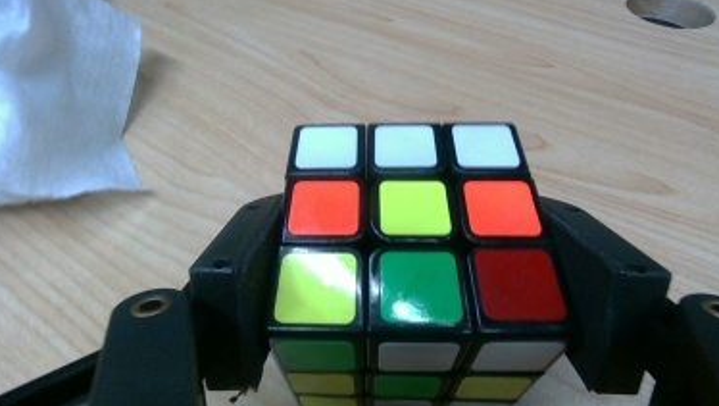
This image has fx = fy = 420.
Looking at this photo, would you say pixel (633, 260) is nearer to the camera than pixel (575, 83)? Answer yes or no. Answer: yes
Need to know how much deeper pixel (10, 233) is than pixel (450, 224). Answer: 7.7 cm
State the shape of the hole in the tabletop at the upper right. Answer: Round
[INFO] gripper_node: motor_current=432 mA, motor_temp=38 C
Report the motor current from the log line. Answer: The motor current is 432 mA.
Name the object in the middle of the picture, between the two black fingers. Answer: A puzzle cube
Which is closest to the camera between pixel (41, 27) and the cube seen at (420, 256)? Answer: the cube seen at (420, 256)
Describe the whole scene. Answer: A black-framed puzzle cube with white, orange, yellow, green and red stickers sits between two black gripper fingers. Below it is a light wood-grain surface with a hole at the upper right. A pale, bluish-white piece of cloth or tissue lies at the upper left.
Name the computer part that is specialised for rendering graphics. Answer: The GPU
